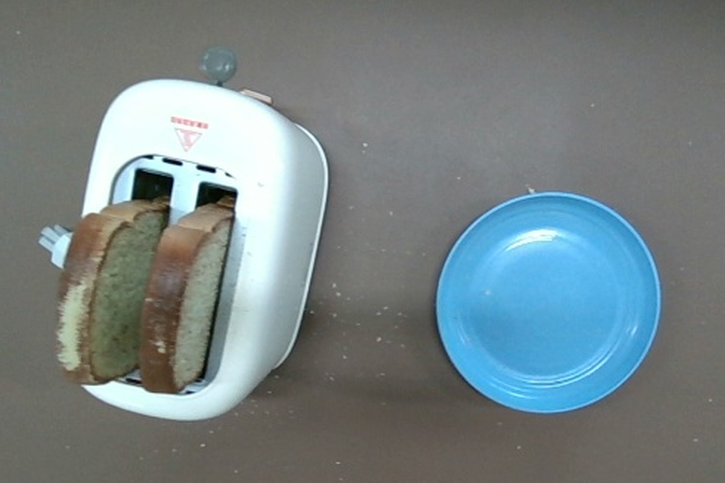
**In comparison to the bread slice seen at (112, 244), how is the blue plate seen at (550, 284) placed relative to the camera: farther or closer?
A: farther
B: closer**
A

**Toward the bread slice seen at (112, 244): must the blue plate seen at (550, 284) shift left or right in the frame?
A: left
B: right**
A

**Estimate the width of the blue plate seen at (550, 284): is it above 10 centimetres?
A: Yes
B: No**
A

